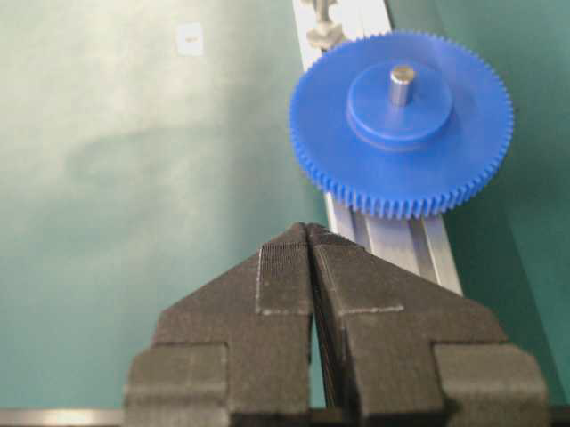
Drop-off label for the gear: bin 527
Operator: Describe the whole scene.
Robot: A blue toothed gear sits on a metal pin above a silver metal rail, on a green surface. The dark jaws of a gripper reach in from the bottom of the view, with their tips close together.
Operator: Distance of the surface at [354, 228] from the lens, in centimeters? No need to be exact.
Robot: 32 centimetres
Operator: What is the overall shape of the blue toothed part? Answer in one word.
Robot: Round
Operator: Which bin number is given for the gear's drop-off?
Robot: The gear's drop-off is bin 527.
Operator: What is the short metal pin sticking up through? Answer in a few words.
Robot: The middle of the blue gear
